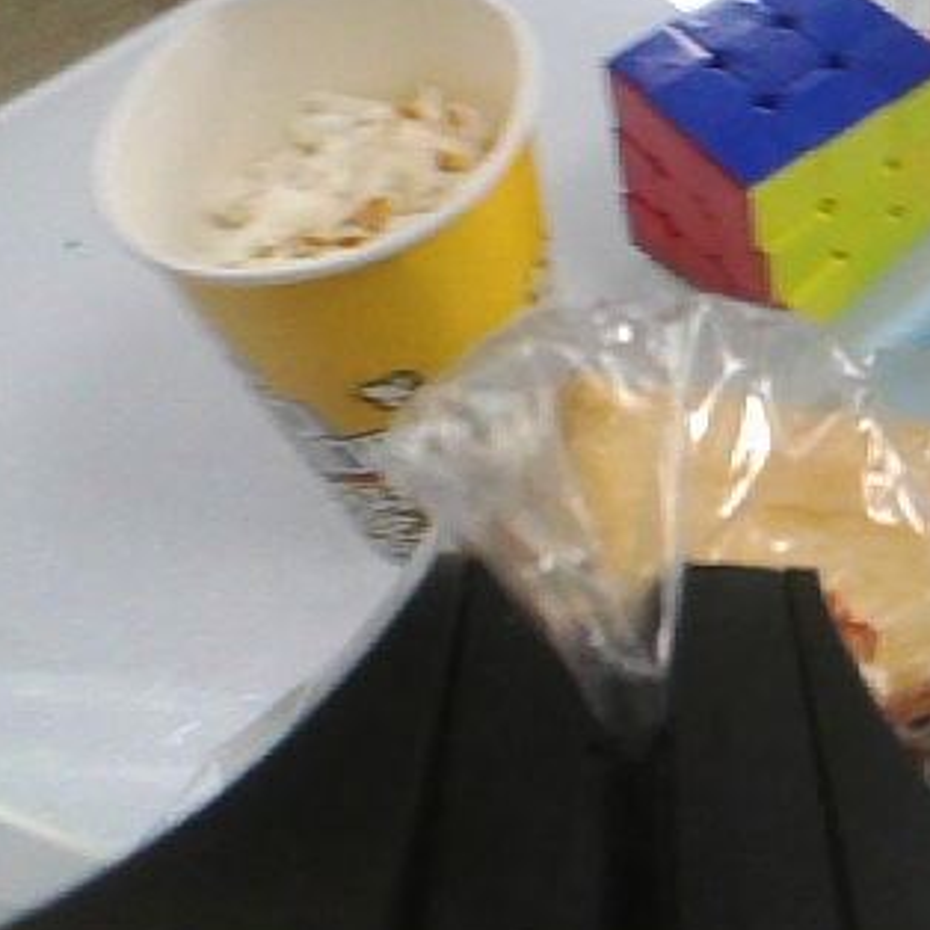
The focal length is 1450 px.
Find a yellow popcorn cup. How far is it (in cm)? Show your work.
Position in the image: (342, 330)
Edges: (228, 344), (537, 90)
Span in pixels = sqrt((537 - 228)^2 + (344 - 90)^2) = 400 px
Real span: about 10.6 cm
Depth = focal length * real span / span in pixels = 1450 * 10.6 / 400 = 38.4 cm
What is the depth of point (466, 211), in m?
0.365
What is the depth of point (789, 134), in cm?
47.7
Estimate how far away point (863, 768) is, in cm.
8.9
